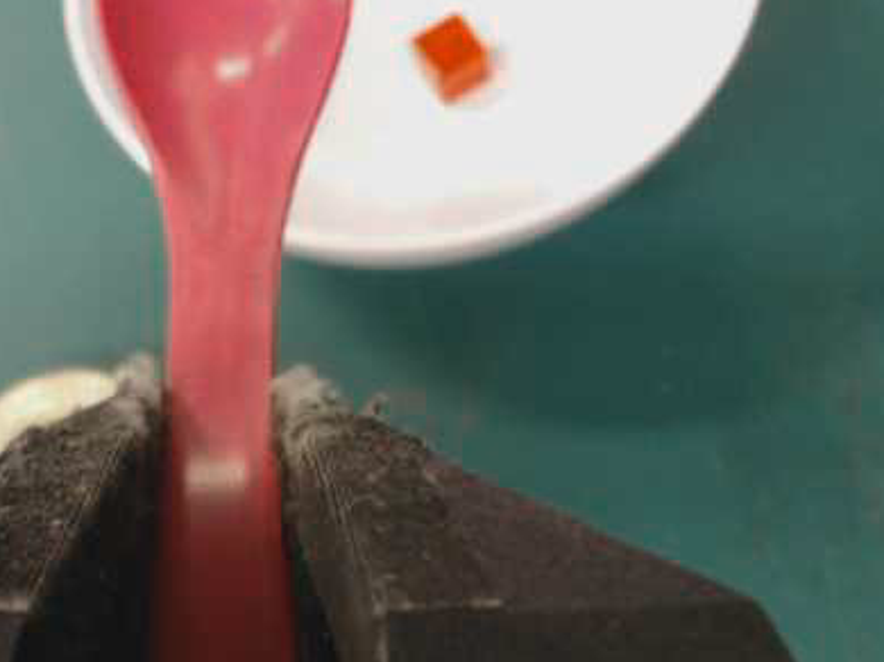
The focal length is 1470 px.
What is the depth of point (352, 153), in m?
0.379
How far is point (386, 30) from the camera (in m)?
0.395
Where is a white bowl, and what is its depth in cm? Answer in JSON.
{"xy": [608, 96], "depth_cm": 35.8}
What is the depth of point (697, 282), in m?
0.362
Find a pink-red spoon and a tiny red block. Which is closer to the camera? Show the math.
Pink-red spoon: pixel (218, 71), depth: about 17.0 cm
Tiny red block: pixel (449, 53), depth: about 37.2 cm
Comparison: 17.0 < 37.2
Closer: pink-red spoon
